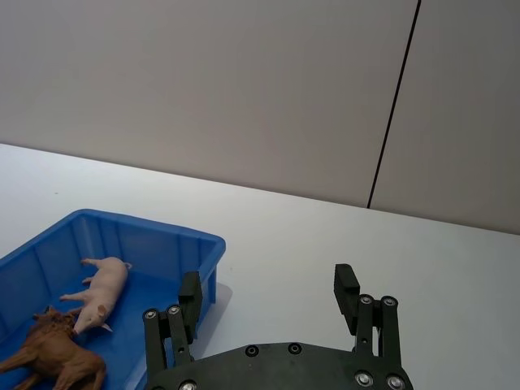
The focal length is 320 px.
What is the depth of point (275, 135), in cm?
53.5
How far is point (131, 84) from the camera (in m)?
0.555
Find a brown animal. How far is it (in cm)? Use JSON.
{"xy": [54, 353], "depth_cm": 24.6}
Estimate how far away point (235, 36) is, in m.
0.480
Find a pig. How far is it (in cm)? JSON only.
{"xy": [101, 292], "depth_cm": 31.0}
